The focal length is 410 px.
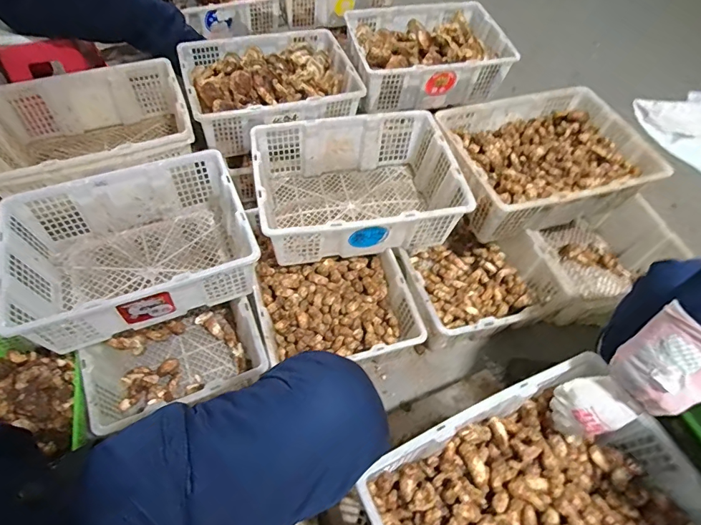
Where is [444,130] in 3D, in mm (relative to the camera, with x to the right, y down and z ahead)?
(245, -350, 1109)

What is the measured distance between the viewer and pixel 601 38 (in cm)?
223.7

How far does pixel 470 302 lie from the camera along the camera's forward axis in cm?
114.9

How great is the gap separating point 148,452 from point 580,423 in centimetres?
64.4

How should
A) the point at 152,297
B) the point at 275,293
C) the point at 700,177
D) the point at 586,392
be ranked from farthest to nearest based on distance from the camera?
the point at 700,177 > the point at 275,293 > the point at 152,297 > the point at 586,392

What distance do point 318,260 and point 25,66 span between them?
1251 millimetres

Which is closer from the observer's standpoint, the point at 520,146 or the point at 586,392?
the point at 586,392

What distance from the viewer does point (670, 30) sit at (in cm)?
218.6

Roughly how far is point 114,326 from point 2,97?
2.434ft

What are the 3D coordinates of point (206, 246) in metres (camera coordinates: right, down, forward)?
(-0.373, -0.042, 1.036)

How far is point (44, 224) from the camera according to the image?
3.109ft

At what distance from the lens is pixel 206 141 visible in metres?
1.112

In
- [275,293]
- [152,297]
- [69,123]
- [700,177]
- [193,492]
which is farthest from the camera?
[700,177]

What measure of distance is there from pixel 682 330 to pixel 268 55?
4.093 feet

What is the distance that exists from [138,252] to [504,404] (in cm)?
89.9

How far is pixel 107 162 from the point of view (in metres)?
0.947

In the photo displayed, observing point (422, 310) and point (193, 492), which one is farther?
point (422, 310)

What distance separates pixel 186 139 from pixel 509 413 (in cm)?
94.5

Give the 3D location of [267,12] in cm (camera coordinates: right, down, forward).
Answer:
(-31.3, -93.6, 151.7)

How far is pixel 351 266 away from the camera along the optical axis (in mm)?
1087

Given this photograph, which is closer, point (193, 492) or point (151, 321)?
point (193, 492)

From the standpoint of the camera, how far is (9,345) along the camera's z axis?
94.3cm

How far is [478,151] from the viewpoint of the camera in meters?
1.112
